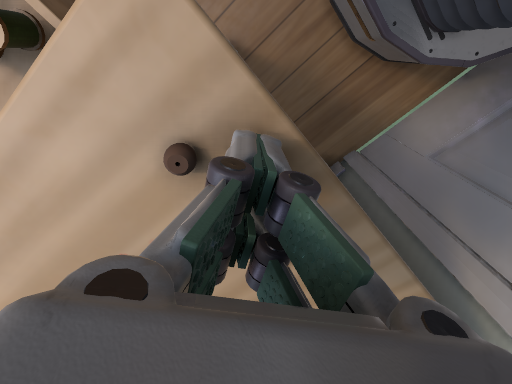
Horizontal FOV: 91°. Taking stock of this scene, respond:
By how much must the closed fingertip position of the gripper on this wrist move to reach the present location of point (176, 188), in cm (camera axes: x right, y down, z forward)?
(-4.5, -0.1, 3.0)

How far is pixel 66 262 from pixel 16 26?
18.1 centimetres

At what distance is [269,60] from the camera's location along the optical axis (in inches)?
31.34

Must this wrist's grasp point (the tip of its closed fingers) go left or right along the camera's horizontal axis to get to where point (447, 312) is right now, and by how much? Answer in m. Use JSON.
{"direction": "right", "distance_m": 0.042}

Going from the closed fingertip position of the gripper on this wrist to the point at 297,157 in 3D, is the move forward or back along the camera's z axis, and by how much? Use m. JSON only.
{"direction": "forward", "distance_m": 0.024}

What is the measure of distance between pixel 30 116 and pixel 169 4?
0.306ft

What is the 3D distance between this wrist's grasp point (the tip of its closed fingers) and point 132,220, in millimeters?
90

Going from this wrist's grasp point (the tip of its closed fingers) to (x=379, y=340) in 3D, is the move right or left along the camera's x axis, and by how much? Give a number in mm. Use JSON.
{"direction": "right", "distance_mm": 23}

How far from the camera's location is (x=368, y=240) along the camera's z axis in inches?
7.46

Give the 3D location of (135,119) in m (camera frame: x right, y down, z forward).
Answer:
(-0.065, -0.039, 0.137)

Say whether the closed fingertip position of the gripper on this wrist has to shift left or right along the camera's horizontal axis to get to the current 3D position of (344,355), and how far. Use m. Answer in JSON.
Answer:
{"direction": "right", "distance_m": 0.017}

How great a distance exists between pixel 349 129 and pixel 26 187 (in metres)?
0.931

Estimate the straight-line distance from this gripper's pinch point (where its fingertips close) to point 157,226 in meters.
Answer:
0.080

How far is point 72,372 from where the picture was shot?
2.5 cm

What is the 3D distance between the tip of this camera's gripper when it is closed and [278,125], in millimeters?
42

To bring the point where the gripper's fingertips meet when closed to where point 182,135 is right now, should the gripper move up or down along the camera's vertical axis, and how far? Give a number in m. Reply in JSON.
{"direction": "up", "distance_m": 0.030}

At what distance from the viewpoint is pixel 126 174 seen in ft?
0.501

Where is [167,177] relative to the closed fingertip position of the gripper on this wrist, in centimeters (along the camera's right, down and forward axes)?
(-5.0, -0.8, 2.6)

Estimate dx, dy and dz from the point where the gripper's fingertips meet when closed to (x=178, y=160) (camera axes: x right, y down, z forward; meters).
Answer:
(-0.037, -0.015, 0.006)

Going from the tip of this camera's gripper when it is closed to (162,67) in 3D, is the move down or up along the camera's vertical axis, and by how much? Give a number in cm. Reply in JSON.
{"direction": "up", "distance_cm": 6.0}
